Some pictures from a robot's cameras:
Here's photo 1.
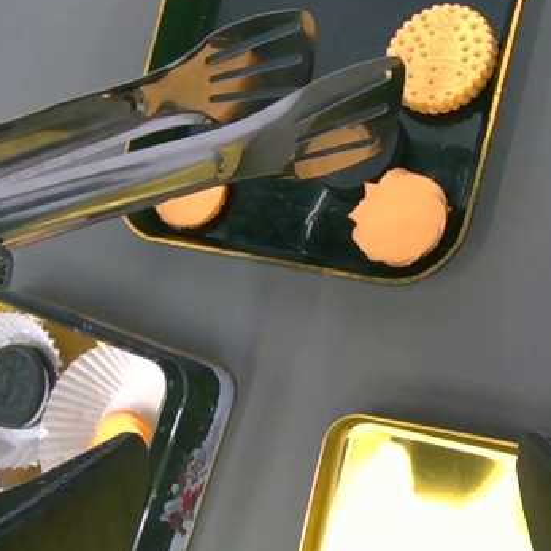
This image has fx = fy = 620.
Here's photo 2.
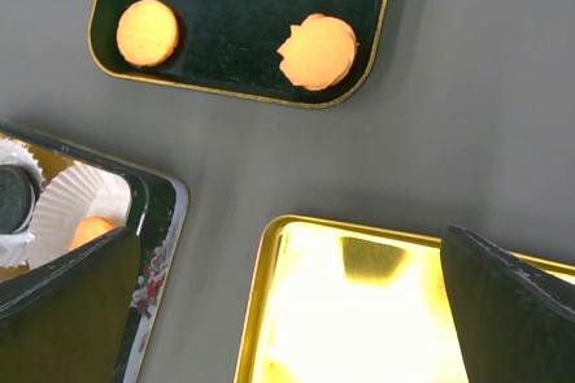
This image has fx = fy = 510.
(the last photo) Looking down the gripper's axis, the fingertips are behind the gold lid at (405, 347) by 1.6 cm.
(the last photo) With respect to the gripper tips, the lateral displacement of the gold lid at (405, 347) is 5.7 cm to the right.
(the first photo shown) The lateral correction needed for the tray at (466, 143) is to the right.
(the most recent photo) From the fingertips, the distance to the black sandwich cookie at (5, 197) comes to 26.2 cm.
